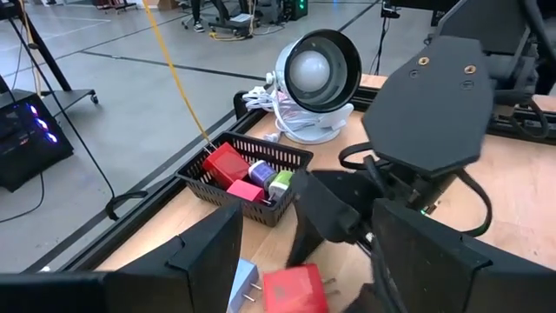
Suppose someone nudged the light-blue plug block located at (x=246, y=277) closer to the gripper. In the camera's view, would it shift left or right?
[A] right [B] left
A

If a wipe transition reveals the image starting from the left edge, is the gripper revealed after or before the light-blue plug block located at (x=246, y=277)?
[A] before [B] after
B

